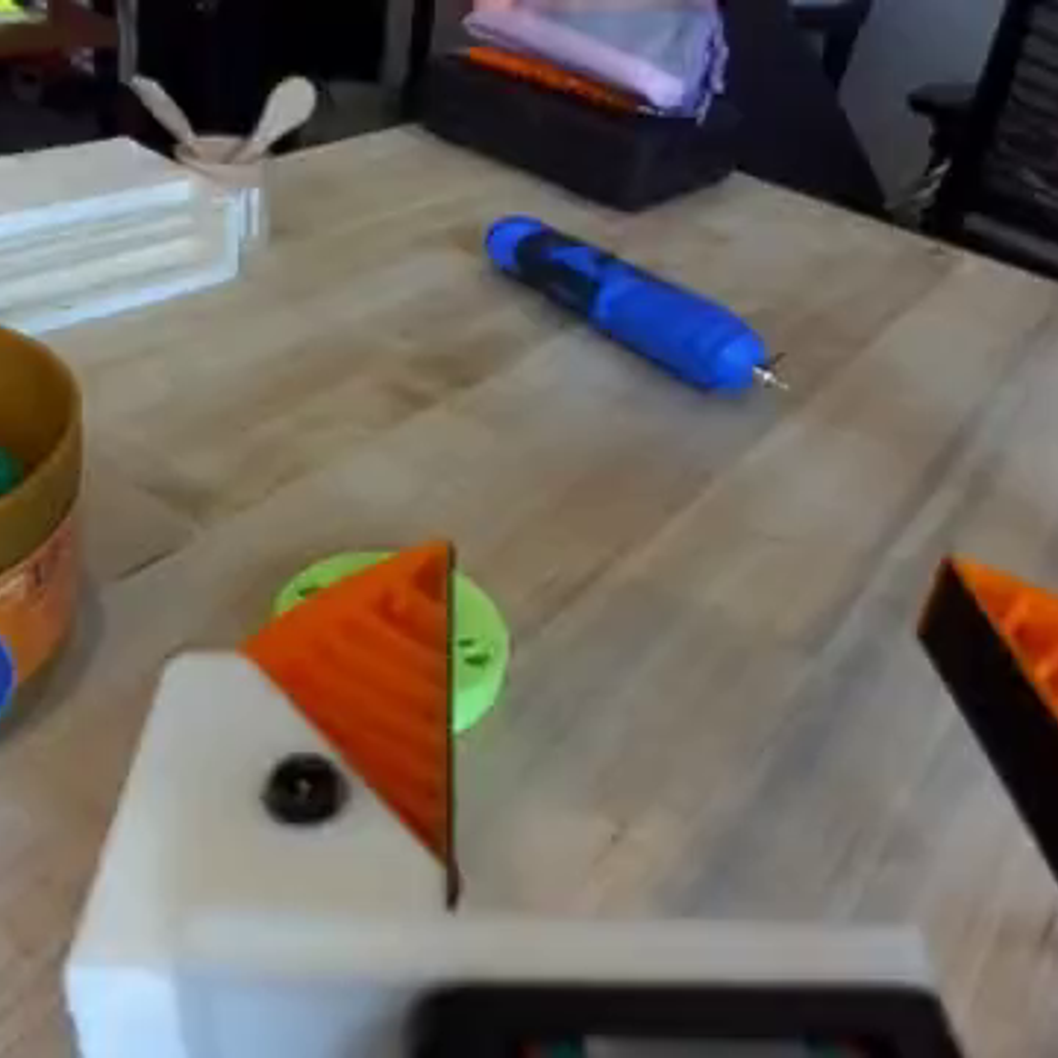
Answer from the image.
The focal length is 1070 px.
1. I need the width of the screwdriver.
1.6 inches
2. Guess how far the lime-green disc is from the lens.
15.4 inches
3. Need depth of the screwdriver from the camera.
24.1 inches
4. Please estimate the real-world length of the screwdriver, taking its longest visible dimension.
8.3 inches
